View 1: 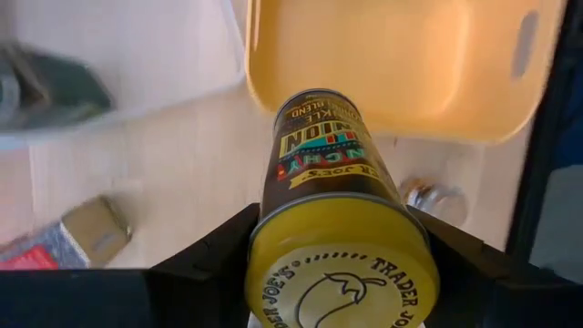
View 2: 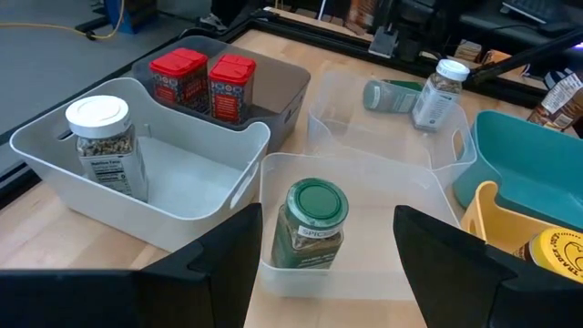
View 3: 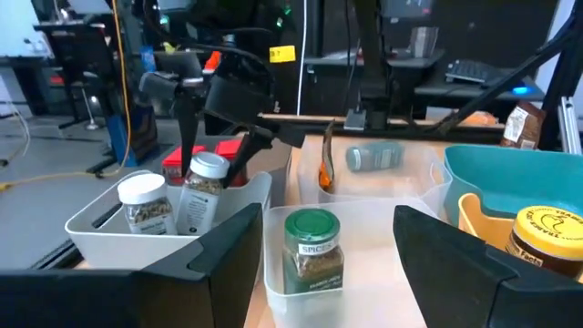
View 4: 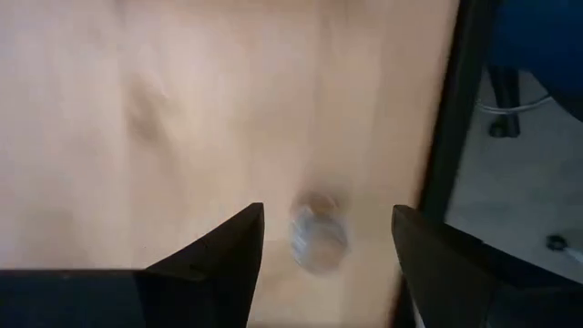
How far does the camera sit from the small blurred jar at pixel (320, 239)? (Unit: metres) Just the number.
0.189
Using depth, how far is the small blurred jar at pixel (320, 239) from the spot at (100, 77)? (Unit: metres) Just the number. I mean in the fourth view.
0.196
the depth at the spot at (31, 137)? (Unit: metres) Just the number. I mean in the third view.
3.339
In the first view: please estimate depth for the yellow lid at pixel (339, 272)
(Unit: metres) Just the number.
0.068
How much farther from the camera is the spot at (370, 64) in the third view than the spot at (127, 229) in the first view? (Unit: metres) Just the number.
0.372
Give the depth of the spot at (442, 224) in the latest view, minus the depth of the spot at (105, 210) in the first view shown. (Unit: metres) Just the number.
-0.171
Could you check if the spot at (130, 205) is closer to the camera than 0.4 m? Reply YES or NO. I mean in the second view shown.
YES
